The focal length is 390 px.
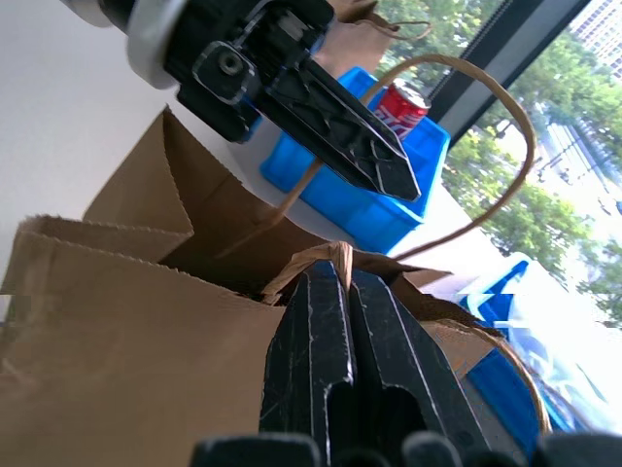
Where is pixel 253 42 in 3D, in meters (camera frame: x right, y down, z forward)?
(-0.018, -0.067, 0.133)

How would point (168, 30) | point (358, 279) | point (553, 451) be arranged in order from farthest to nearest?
point (168, 30) → point (358, 279) → point (553, 451)

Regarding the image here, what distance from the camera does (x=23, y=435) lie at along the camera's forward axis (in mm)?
148

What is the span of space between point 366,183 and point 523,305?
348 mm

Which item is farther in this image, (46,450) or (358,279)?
(46,450)

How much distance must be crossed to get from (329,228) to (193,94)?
0.329 metres

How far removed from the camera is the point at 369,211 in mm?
436

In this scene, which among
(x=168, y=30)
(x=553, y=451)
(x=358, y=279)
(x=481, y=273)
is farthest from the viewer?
(x=481, y=273)

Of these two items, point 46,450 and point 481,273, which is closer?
point 46,450

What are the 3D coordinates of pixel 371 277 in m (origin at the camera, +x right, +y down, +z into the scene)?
(0.014, 0.009, 0.083)

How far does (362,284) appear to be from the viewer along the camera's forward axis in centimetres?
7.9

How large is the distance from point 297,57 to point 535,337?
397 millimetres

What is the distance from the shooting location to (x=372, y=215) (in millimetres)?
438

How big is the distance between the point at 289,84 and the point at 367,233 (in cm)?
32.7

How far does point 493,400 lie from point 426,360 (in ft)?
1.305

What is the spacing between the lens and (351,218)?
0.453 meters

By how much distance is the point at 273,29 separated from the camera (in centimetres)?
13.5

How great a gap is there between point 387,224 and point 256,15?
33.2 centimetres

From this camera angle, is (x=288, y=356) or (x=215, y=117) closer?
(x=288, y=356)

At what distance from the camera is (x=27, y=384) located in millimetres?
120

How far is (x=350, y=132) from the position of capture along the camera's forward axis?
0.149 meters

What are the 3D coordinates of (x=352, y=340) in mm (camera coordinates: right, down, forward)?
(8, 18, 65)

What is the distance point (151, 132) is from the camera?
123 mm
